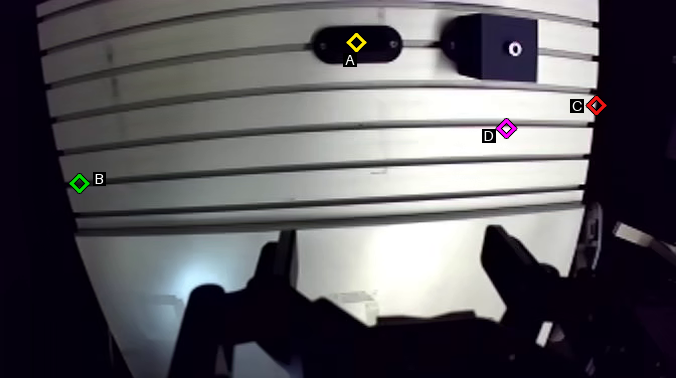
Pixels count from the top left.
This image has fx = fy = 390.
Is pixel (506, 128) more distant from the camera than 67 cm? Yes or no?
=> no
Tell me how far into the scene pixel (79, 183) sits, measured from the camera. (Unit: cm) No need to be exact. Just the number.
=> 49
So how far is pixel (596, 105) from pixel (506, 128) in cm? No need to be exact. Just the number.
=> 17
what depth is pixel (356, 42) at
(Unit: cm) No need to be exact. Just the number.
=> 42
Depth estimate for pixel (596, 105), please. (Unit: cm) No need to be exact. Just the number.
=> 46
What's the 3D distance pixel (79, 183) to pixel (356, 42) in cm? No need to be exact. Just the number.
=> 44
